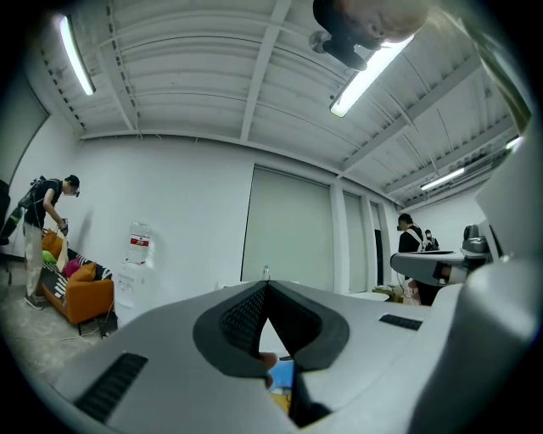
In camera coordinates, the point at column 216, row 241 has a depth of 1.4 metres.
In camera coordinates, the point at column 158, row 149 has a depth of 1.3 metres.
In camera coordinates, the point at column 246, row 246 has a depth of 1.6 metres.
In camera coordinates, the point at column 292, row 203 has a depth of 2.0 metres.
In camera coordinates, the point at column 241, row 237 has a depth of 1.5 metres.
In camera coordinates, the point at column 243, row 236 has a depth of 1.5 metres.
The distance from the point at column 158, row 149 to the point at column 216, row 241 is 1.6 metres.
